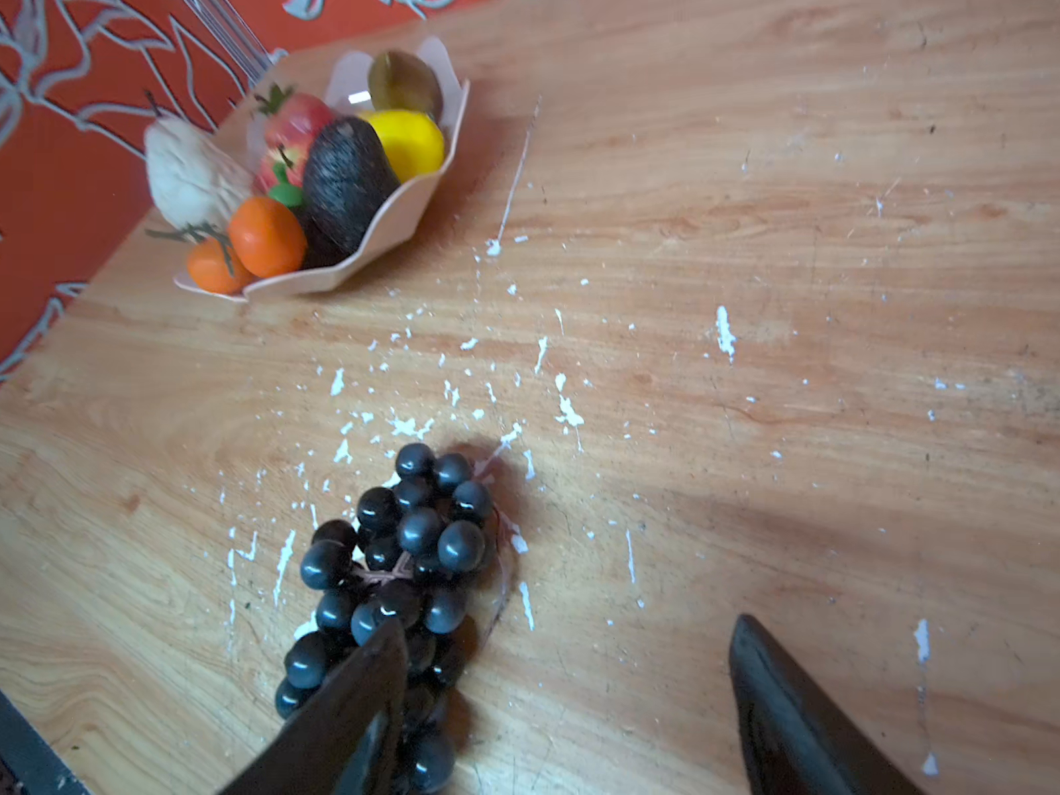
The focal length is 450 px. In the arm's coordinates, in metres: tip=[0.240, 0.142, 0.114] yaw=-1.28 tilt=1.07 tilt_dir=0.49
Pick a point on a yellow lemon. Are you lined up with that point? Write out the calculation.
Yellow lemon: at (409, 136)
Where the gripper would land if lowered straight down: (659, 666)
Error right in the picture ≈ -0.134 m
Error up in the picture ≈ 0.299 m
Picture right, in the arm's axes = (cos(yaw), sin(yaw)) = (cos(-1.28), sin(-1.28)) = (0.287, -0.958)
Picture up, in the arm's axes = (-sin(yaw), cos(yaw)) = (0.958, 0.287)
Move = error right * picture right + error up * picture up = -0.134 * (0.287, -0.958) + 0.299 * (0.958, 0.287) = (0.248, 0.214) m
Target = tip + move = (0.240, 0.142) + (0.248, 0.214) = (0.488, 0.356) m
Distance to move = sqrt(0.248^2 + 0.214^2) = 0.328 m
Lined up (within 0.02 m)? 0.328 >= 0.02, so no
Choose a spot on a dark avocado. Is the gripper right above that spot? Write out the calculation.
Dark avocado: at (348, 180)
Where the gripper would land if lowered straight down: (659, 666)
Error right in the picture ≈ -0.145 m
Error up in the picture ≈ 0.228 m
Picture right, in the arm's axes = (cos(yaw), sin(yaw)) = (cos(-1.28), sin(-1.28)) = (0.287, -0.958)
Picture up, in the arm's axes = (-sin(yaw), cos(yaw)) = (0.958, 0.287)
Move = error right * picture right + error up * picture up = -0.145 * (0.287, -0.958) + 0.228 * (0.958, 0.287) = (0.177, 0.204) m
Target = tip + move = (0.240, 0.142) + (0.177, 0.204) = (0.417, 0.346) m
Distance to move = sqrt(0.177^2 + 0.204^2) = 0.270 m
Lined up (within 0.02 m)? 0.270 >= 0.02, so no
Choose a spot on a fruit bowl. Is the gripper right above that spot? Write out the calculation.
Fruit bowl: at (392, 227)
Where the gripper would land if lowered straight down: (659, 666)
Error right in the picture ≈ -0.143 m
Error up in the picture ≈ 0.231 m
Picture right, in the arm's axes = (cos(yaw), sin(yaw)) = (cos(-1.28), sin(-1.28)) = (0.287, -0.958)
Picture up, in the arm's axes = (-sin(yaw), cos(yaw)) = (0.958, 0.287)
Move = error right * picture right + error up * picture up = -0.143 * (0.287, -0.958) + 0.231 * (0.958, 0.287) = (0.180, 0.203) m
Target = tip + move = (0.240, 0.142) + (0.180, 0.203) = (0.420, 0.345) m
Distance to move = sqrt(0.180^2 + 0.203^2) = 0.271 m
Lined up (within 0.02 m)? 0.271 >= 0.02, so no
